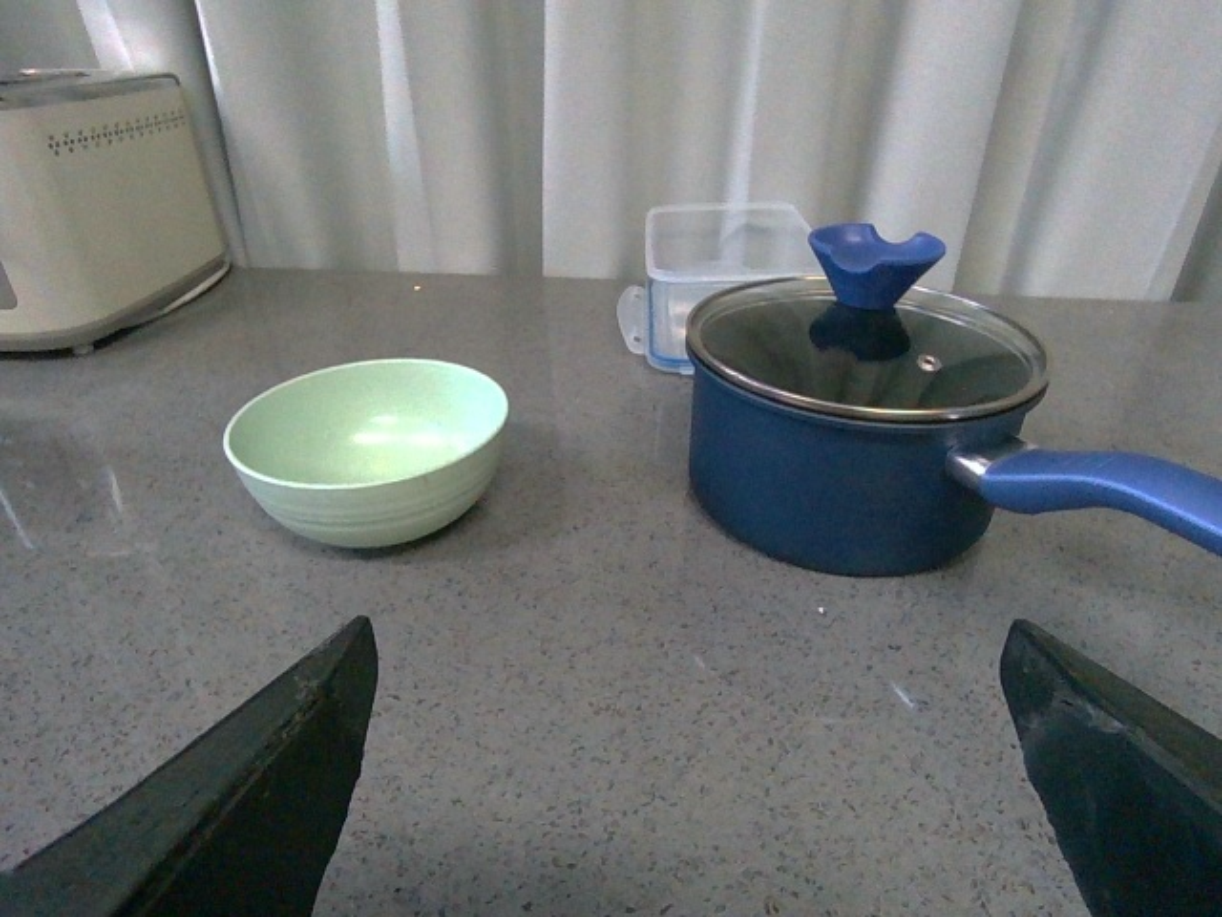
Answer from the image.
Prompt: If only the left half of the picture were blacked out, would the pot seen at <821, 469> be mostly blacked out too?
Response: no

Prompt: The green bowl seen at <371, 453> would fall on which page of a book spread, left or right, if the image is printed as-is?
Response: left

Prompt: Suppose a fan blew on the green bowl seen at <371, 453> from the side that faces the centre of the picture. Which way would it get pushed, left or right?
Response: left

